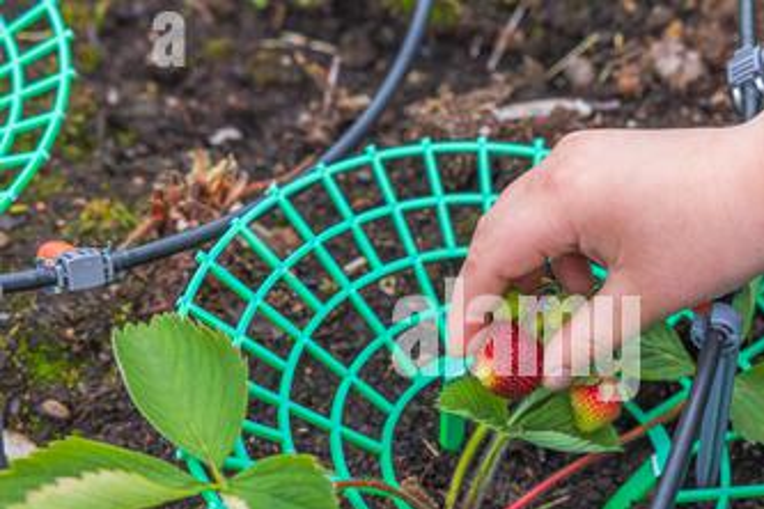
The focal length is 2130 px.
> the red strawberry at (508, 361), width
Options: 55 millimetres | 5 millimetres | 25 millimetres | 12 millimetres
25 millimetres
